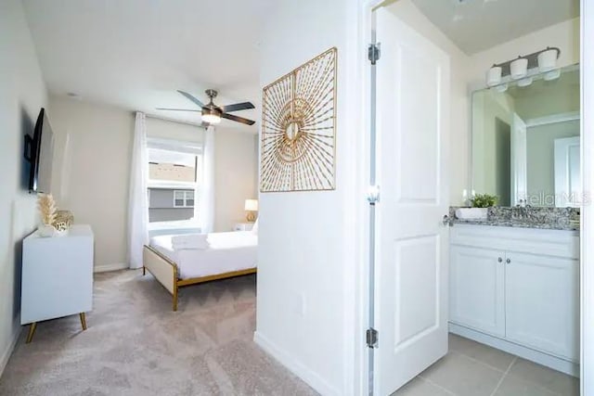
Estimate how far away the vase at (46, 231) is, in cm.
231.1
